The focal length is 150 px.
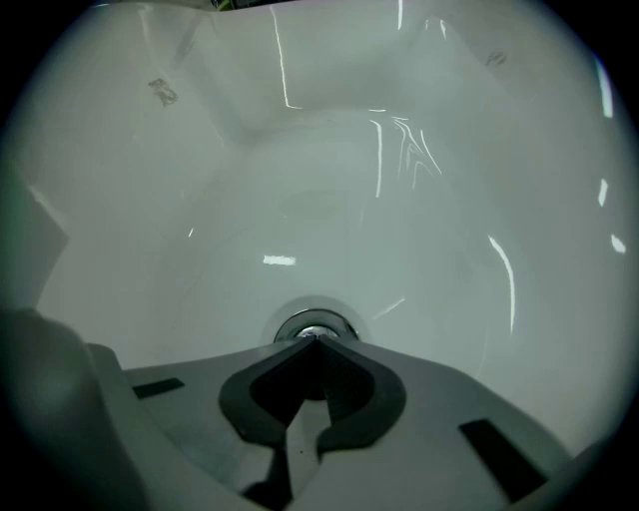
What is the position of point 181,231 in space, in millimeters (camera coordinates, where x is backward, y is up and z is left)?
(-194, 46, 225)

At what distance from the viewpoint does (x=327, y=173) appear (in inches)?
8.44

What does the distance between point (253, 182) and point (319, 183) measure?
4.38 inches

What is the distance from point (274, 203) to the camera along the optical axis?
206mm

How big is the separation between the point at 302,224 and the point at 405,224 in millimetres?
139

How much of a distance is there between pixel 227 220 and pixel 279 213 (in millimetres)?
83

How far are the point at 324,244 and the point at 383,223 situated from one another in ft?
0.276

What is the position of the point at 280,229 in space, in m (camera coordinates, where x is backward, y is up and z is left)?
(-0.193, 0.040, 0.052)

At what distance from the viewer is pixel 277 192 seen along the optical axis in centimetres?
21.1

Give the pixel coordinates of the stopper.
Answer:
[315, 324]

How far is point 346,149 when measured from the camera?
9.07 inches

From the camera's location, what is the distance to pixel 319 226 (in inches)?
7.46

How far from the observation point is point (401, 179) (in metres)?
0.200

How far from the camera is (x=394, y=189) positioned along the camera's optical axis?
0.646 feet

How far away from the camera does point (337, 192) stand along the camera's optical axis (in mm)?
203
